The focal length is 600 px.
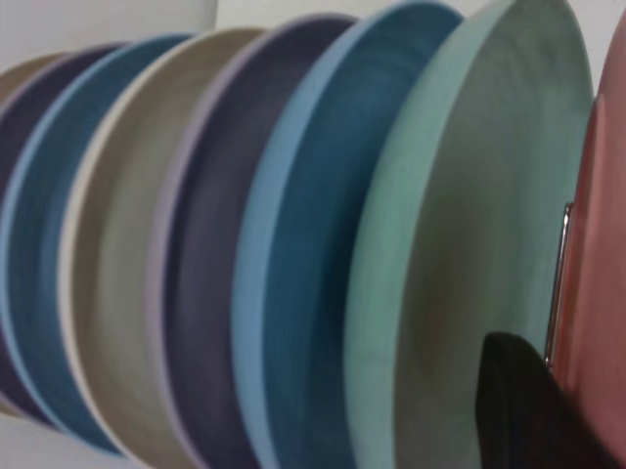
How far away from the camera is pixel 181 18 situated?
1.929 feet

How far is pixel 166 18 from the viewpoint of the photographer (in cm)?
58.8

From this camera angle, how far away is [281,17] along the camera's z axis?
503mm
